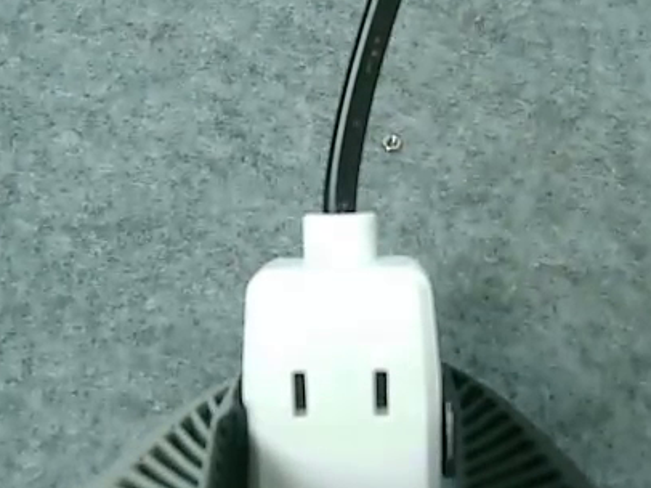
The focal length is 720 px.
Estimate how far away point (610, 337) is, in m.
0.197
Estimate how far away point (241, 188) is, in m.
0.206
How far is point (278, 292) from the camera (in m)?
0.109
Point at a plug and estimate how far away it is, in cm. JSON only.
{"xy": [342, 349], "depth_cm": 10.8}
